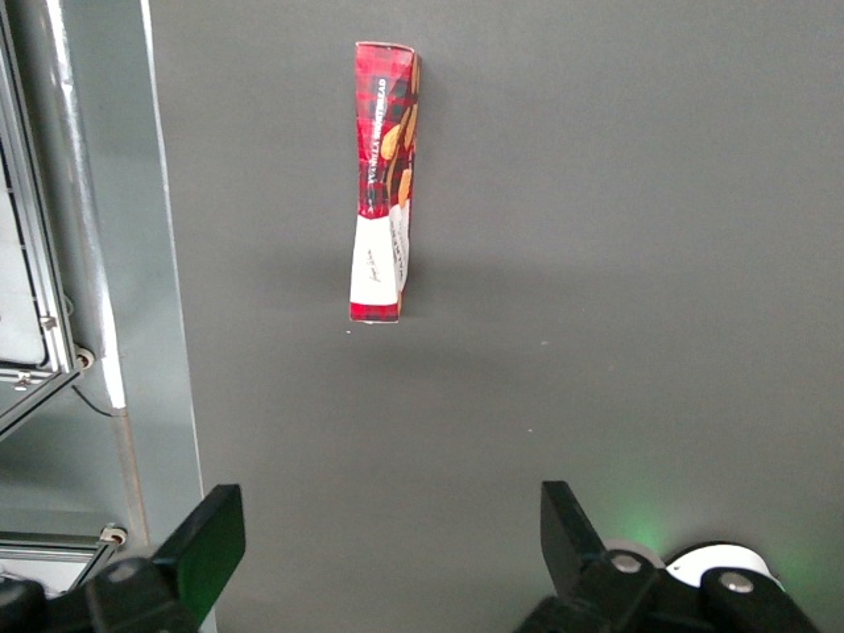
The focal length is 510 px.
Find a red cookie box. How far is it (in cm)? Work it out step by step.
Position in the image: (385, 185)
Edge pixels: (381, 322), (388, 44)
Span in pixels = √((388 − 381)² + (322 − 44)²) = 278 px
True span ≈ 21.3 cm
Depth = focal length × true span ÷ span in pixels = 510 × 21.3 ÷ 278 = 39.1 cm
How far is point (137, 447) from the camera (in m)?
1.582
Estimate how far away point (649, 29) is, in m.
0.438
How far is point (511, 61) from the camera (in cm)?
44.9
